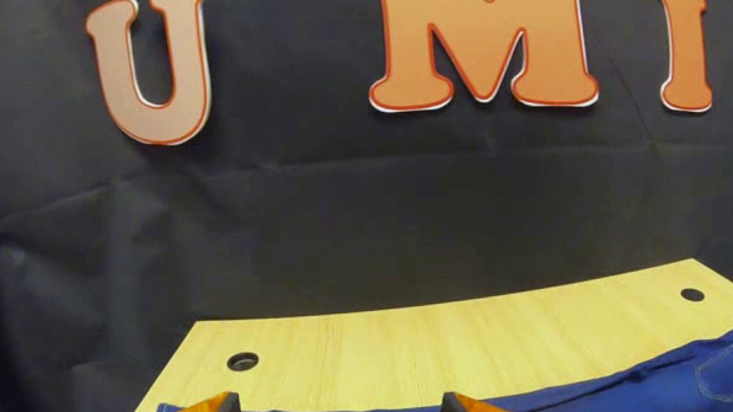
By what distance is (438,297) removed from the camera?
72.1 cm

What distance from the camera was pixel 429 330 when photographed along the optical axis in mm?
662

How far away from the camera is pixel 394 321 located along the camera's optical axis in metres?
0.701

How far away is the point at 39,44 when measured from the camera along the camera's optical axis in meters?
0.547

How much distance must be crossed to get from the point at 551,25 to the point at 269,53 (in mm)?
438

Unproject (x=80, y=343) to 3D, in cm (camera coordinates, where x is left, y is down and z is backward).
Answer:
(61.3, 32.7, -63.3)

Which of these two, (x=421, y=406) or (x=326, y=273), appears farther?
(x=326, y=273)

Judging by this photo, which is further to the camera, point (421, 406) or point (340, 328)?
point (340, 328)

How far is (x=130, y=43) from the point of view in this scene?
544 mm

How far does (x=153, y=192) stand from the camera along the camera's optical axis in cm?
63.0

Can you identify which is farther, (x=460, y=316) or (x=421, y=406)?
(x=460, y=316)

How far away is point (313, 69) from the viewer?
1.806 ft

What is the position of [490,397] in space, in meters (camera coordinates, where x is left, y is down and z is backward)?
(-0.181, 0.303, -0.476)

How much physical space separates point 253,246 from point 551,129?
1.834 feet

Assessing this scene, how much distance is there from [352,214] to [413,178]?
122 mm

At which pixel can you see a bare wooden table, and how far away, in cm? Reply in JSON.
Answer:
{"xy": [461, 337], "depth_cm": 62.7}

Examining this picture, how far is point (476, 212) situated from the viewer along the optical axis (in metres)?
0.649

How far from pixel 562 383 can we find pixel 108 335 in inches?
33.69
